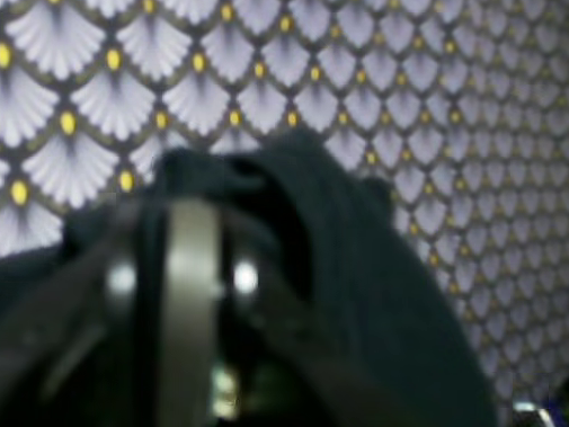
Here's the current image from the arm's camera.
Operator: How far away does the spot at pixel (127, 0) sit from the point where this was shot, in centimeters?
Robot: Relative to the camera, the spot at pixel (127, 0) sits at a depth of 20.6 cm.
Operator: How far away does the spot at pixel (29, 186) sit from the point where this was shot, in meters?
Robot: The estimated depth of the spot at pixel (29, 186) from the camera is 0.171 m.
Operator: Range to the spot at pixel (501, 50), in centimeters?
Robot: Along the camera's viewing axis, the spot at pixel (501, 50) is 44.5 cm out.
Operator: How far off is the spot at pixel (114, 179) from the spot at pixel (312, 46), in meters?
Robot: The estimated distance from the spot at pixel (114, 179) to the spot at pixel (312, 46) is 0.130 m.
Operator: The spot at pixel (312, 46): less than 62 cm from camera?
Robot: Yep.
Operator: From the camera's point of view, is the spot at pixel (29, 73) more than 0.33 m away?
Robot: Nope.
